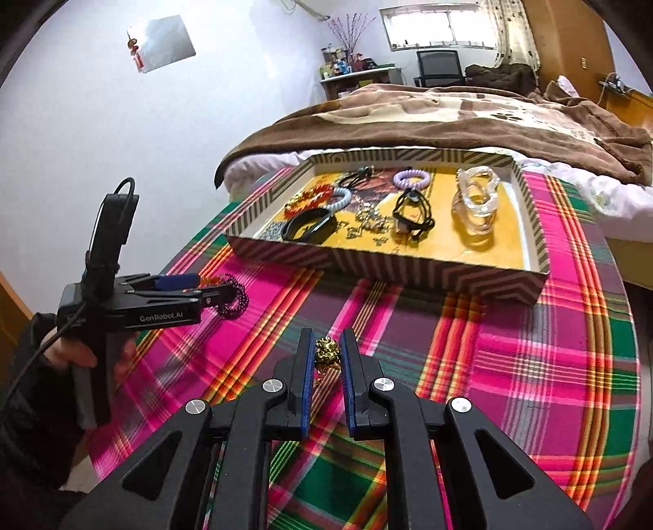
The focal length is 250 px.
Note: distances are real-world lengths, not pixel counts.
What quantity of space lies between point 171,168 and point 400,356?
1468 millimetres

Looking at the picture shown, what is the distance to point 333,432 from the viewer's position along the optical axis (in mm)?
131

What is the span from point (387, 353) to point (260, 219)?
247 millimetres

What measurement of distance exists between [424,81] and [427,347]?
2.661 m

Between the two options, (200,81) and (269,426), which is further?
(200,81)

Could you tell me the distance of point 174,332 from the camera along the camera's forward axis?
232 millimetres

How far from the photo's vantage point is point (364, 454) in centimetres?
11.6

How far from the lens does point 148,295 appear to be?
0.541 ft

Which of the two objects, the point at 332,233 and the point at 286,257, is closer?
the point at 286,257

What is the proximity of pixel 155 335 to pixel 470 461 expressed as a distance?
12.03 inches

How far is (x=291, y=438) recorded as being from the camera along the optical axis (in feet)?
0.223

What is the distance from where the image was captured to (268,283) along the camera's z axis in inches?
9.70

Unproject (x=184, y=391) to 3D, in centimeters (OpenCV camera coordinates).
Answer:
(-12.2, 10.2, 17.6)

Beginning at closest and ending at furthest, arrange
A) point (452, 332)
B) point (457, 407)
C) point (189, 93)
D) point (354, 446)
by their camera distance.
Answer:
point (457, 407)
point (354, 446)
point (452, 332)
point (189, 93)

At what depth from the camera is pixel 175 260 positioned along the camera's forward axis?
1.153 feet

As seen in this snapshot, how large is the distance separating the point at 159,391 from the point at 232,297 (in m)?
0.122

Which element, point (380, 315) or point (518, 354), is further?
point (380, 315)

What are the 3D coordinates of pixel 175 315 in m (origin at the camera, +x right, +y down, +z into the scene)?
(-0.111, 0.031, 0.162)

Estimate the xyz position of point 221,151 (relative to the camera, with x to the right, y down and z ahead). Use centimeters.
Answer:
(-65.6, -78.0, 136.8)

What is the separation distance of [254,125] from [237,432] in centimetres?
190.0

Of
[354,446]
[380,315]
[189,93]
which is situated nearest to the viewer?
[354,446]

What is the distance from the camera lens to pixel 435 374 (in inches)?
5.43

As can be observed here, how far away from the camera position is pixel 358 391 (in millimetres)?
78
